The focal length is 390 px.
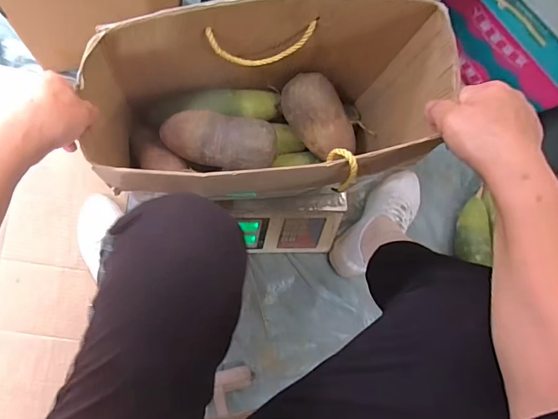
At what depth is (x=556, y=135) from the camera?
1.04 metres

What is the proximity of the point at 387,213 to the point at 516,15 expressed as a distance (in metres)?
0.42

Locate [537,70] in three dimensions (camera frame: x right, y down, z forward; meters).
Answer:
(0.447, -0.247, 0.797)

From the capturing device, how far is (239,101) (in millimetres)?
536

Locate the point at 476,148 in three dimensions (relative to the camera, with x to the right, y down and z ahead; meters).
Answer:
(0.160, -0.051, 0.363)

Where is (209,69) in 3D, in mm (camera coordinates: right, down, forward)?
(-93, -181, 502)

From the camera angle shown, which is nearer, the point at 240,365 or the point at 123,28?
the point at 123,28

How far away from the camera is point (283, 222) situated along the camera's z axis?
0.71 metres

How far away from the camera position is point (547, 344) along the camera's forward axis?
306 millimetres

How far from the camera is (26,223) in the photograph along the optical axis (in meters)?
0.64

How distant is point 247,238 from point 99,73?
0.41 metres

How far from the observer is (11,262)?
624 mm

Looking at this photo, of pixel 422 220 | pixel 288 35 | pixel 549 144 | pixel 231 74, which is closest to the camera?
pixel 288 35

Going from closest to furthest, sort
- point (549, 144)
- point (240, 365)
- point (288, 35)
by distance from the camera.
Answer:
1. point (288, 35)
2. point (240, 365)
3. point (549, 144)

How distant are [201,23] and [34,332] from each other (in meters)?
0.59

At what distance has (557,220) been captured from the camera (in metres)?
0.33

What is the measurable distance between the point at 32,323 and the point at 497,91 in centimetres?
74.1

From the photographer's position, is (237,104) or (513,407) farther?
(237,104)

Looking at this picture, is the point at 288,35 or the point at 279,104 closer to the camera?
the point at 288,35

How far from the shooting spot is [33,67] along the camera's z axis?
2.222ft

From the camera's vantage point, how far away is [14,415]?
604mm

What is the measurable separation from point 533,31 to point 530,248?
636mm

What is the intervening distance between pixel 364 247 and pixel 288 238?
0.425 feet
